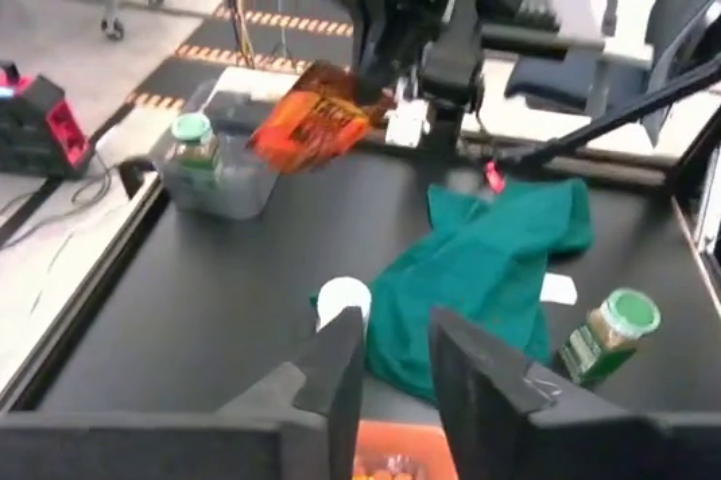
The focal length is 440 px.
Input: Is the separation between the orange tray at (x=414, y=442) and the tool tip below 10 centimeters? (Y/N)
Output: N.
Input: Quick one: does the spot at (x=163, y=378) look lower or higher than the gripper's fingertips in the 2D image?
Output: In the 2D image, the spot at (x=163, y=378) appears lower than the gripper's fingertips.
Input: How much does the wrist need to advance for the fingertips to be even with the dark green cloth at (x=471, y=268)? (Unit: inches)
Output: 13.5 inches forward.
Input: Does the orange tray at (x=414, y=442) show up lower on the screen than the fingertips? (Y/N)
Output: Y.
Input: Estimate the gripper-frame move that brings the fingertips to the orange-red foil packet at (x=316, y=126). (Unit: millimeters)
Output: The gripper should go 41 millimeters left, 29 millimeters up and 236 millimeters forward.
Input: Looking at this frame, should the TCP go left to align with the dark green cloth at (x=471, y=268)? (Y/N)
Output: N.
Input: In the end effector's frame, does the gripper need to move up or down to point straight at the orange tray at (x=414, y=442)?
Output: To aim directly at the orange tray at (x=414, y=442), the end effector must shift, in its own frame, down.
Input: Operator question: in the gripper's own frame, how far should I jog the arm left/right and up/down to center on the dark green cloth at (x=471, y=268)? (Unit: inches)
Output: Aligning the claw with the dark green cloth at (x=471, y=268) in the end effector's frame takes 4.4 inches right and 5.1 inches down.
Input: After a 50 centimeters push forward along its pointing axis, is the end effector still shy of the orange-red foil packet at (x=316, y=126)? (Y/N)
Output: N.
